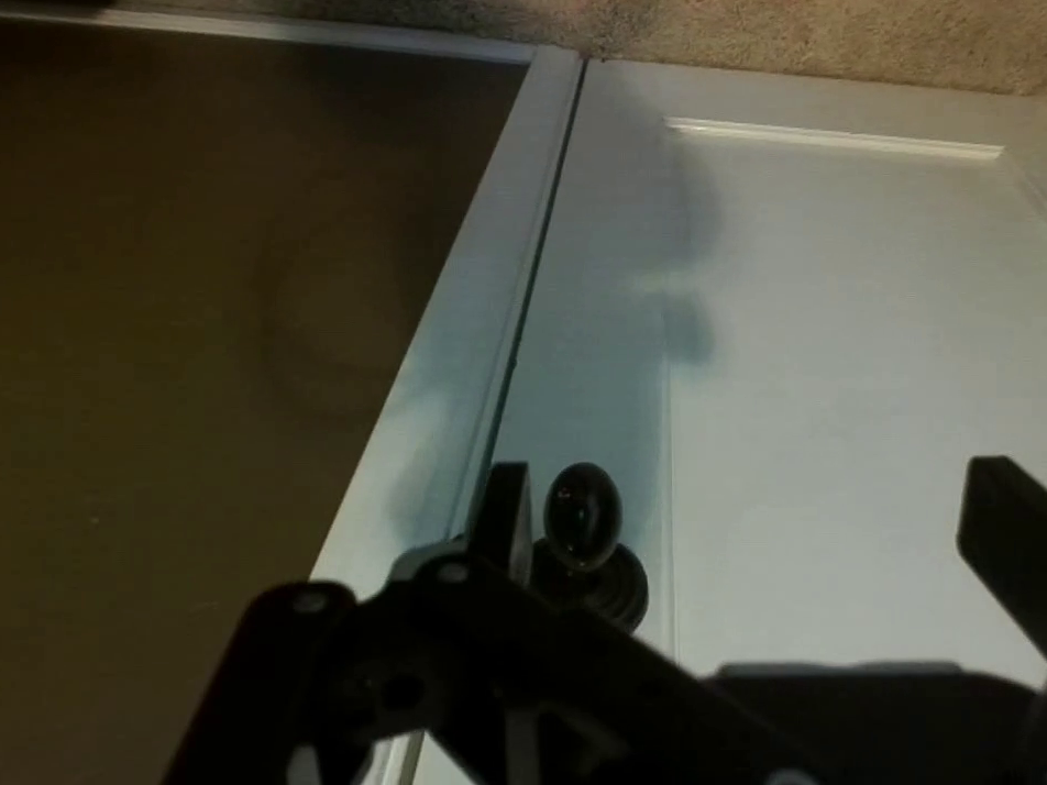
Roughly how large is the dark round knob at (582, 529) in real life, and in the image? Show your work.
Actual span ~ 4.8 cm
Edge pixels: (582, 463), (582, 571)
Span in pixels = 571 - 463 = 108 px
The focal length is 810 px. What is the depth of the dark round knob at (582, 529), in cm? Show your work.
Depth = focal length * actual span / span in pixels = 810 * 4.8 / 108 = 36.0 cm
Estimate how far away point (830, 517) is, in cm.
44.1
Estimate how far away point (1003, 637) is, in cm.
39.1
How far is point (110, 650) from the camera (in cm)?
35.5
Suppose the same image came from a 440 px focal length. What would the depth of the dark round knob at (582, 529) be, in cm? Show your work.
Depth = focal length * actual span / span in pixels = 440 * 4.8 / 108 = 19.6 cm
